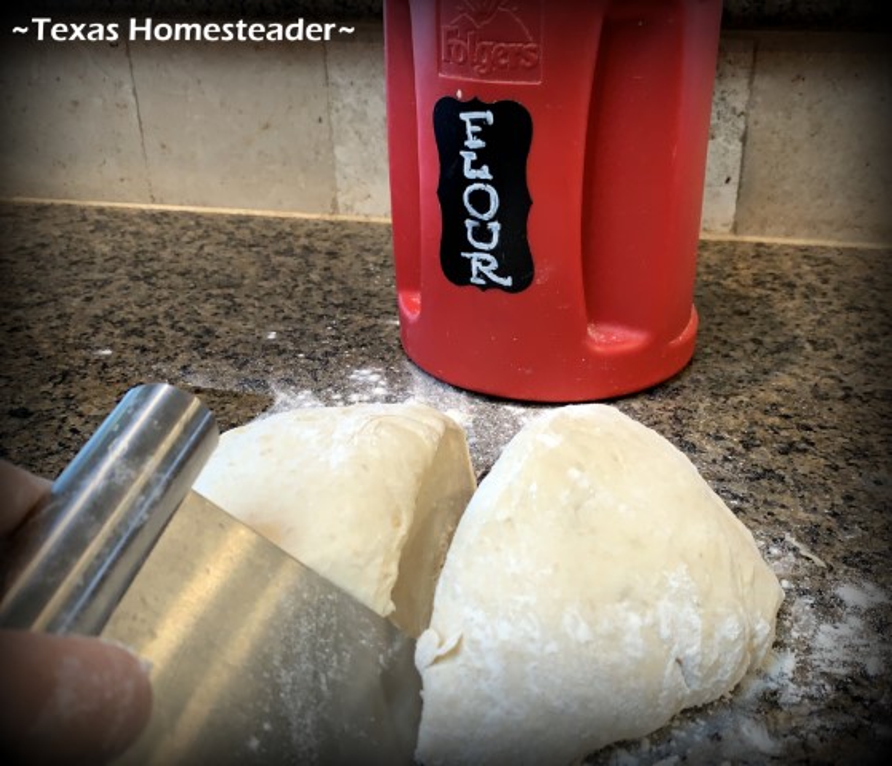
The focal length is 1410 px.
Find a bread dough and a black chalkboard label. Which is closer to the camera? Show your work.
Bread dough: at (351, 497), depth ≈ 53.4 cm
Black chalkboard label: at (484, 192), depth ≈ 65.4 cm
Comparison: 53.4 < 65.4
Closer to the camera: bread dough
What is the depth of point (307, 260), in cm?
88.8
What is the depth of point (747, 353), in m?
0.759
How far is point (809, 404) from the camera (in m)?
0.710
